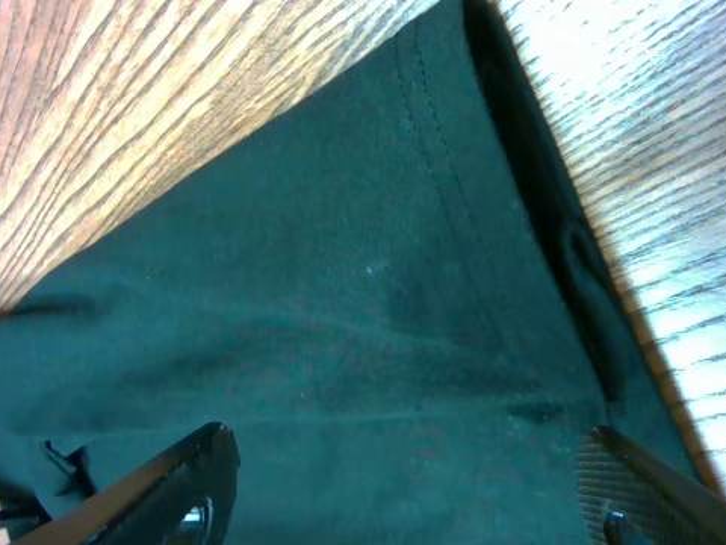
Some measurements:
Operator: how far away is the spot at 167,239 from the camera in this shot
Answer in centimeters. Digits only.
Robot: 20.8
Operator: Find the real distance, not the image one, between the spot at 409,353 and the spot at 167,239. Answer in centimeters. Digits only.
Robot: 11.1
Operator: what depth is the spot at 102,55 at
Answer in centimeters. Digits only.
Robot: 19.6
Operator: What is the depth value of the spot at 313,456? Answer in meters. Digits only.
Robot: 0.235
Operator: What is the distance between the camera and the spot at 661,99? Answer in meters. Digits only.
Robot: 0.108
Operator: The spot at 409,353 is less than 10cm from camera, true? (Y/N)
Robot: N
